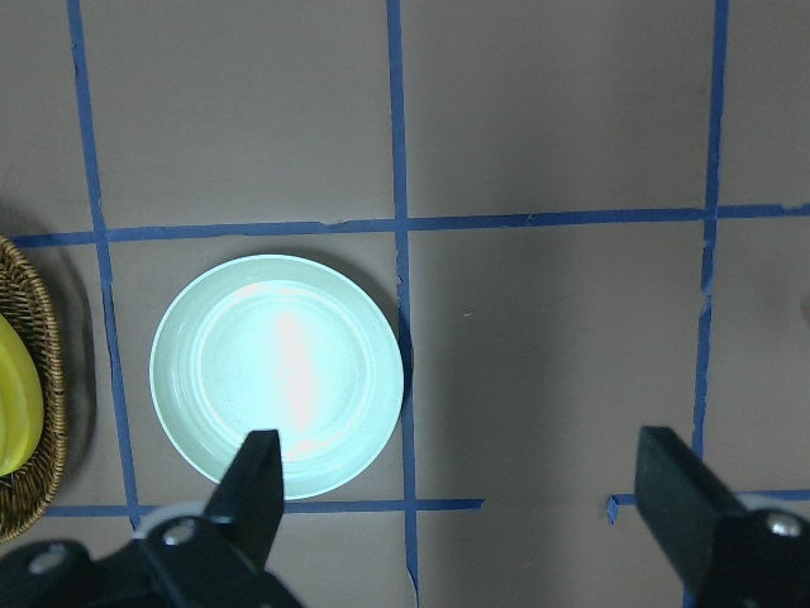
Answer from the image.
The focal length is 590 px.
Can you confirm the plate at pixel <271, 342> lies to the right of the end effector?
no
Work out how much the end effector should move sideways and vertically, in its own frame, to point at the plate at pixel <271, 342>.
13.3 centimetres to the left, then 5.8 centimetres down
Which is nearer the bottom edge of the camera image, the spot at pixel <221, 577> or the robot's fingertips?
the spot at pixel <221, 577>
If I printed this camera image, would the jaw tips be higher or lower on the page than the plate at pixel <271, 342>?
lower
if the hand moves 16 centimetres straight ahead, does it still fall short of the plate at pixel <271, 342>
yes
